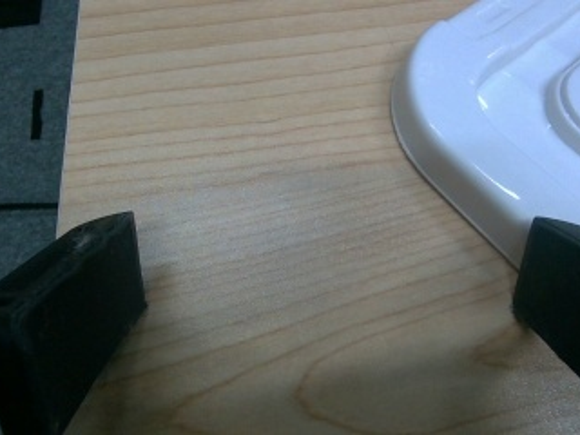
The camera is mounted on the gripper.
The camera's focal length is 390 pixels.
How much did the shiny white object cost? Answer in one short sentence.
The photo doesn't show its price, so I can't tell.
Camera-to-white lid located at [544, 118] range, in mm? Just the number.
114
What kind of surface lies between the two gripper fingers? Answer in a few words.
A light wood-grain tabletop
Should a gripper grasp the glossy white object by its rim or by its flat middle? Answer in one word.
Rim
